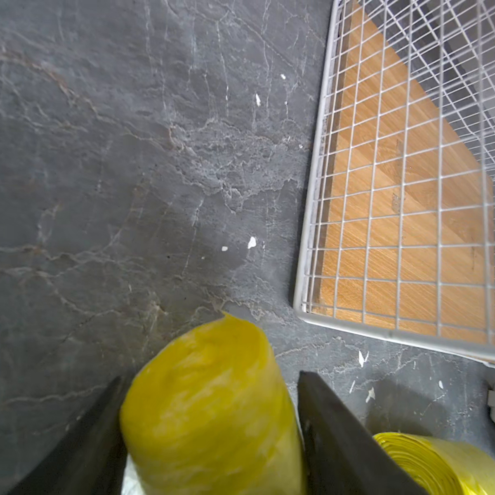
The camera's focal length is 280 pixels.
**Under 1 centimetre from my fingertips to the yellow roll at (206, 411)?**
No.

